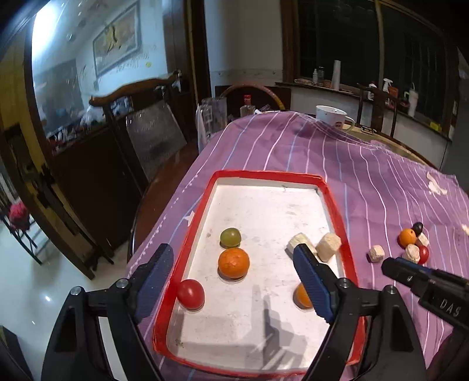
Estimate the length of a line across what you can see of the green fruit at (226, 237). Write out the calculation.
Real size ≈ 2.8 cm
Endpoints: (219, 239), (241, 236)
Apparent size = √((241 - 219)² + (239 - 236)²) = 22 px
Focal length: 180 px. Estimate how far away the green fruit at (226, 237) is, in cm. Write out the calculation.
Depth = focal length · real size / apparent size = 180 · 2.8 / 22 = 22.9 cm
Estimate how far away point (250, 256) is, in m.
0.222
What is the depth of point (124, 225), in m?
1.089
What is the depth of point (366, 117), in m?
1.117
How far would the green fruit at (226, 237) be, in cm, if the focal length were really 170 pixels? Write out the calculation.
Depth = focal length · real size / apparent size = 170 · 2.8 / 22 = 21.6 cm
